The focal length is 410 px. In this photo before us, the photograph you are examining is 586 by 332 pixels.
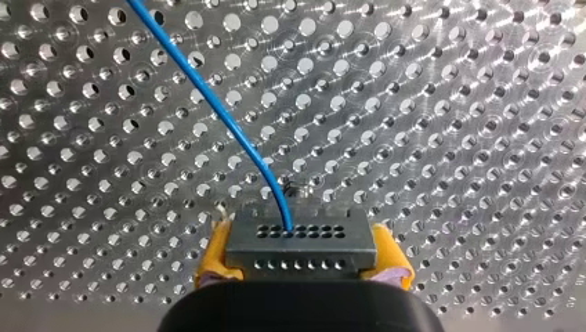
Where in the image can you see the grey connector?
(300,244)

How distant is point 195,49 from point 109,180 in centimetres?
10.0

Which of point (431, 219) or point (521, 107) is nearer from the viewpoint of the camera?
point (521, 107)

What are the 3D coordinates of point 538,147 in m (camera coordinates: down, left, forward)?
(-0.018, -0.147, 0.253)

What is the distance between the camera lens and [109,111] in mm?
243

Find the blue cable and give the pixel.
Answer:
[208, 89]

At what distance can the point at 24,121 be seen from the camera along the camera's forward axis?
0.805 ft

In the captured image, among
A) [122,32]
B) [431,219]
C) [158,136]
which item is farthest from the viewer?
[431,219]

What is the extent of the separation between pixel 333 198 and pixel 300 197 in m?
0.021

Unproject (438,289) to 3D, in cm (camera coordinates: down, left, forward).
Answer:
(8.0, -10.3, 29.9)

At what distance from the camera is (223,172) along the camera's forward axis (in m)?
0.259

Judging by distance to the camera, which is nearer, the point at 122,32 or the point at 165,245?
the point at 122,32

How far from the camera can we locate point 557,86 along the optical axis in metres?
0.237

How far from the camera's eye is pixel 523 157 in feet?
0.838

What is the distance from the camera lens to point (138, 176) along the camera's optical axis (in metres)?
0.260

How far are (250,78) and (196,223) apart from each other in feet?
0.337

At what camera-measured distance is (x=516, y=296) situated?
30.2 cm

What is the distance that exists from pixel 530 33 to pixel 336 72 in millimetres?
105

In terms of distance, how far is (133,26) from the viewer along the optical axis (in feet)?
0.731
